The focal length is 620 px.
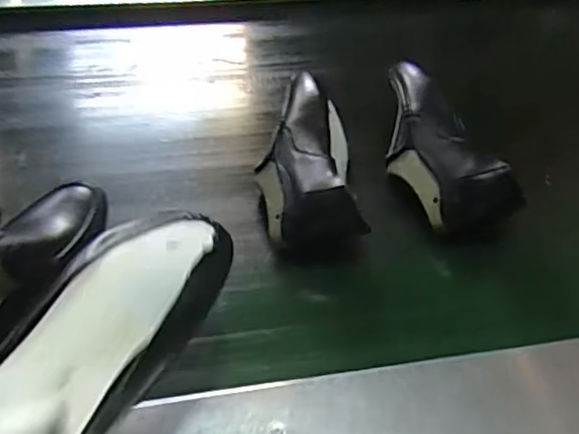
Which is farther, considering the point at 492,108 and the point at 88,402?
the point at 492,108

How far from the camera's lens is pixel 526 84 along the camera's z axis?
149.2cm

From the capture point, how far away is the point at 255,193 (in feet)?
2.360

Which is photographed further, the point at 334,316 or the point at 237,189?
the point at 237,189

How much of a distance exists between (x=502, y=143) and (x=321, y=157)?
3.191 ft

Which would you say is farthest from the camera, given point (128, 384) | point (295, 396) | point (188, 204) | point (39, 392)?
point (188, 204)

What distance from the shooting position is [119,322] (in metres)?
0.384

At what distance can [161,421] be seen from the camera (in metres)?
0.457

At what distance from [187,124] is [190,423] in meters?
0.471

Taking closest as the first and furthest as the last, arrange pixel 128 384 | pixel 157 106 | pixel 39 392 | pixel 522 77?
pixel 39 392, pixel 128 384, pixel 157 106, pixel 522 77

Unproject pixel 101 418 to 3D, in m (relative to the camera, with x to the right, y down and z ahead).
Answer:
(-0.106, 0.113, 0.346)

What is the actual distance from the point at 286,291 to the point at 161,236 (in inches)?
8.37

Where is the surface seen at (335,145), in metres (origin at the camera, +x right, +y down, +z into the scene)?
(0.051, -0.080, 0.693)

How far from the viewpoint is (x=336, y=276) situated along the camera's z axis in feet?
2.091

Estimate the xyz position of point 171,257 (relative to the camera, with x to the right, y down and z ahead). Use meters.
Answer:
(-0.083, 0.029, 0.436)

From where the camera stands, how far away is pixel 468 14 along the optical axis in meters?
1.461

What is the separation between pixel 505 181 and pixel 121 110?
0.519 m

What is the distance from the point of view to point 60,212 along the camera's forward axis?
0.634 meters

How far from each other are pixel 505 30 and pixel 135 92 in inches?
37.59

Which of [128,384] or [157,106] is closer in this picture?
[128,384]

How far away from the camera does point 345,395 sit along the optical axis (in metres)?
0.484

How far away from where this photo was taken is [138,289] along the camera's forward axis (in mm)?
405

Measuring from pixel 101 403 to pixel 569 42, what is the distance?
4.719 feet
